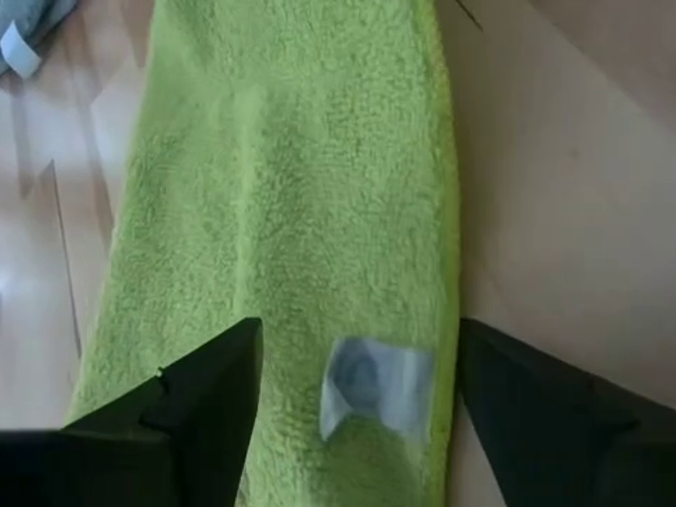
Input: depth of the surface at <52, 40>
A) 0.297 m B) 0.518 m C) 0.171 m
Output: A)
Input: depth of the surface at <296, 482>
A) 0.255 m B) 0.548 m C) 0.118 m
Output: C)
Input: depth of the small white label seen at <373, 386>
A) 0.058 m B) 0.029 m C) 0.014 m D) 0.116 m
Output: D)
Input: depth of the surface at <652, 62>
A) 0.104 m B) 0.043 m C) 0.067 m D) 0.162 m
Output: A)
Input: depth of the surface at <578, 314>
A) 0.222 m B) 0.103 m
Output: B)
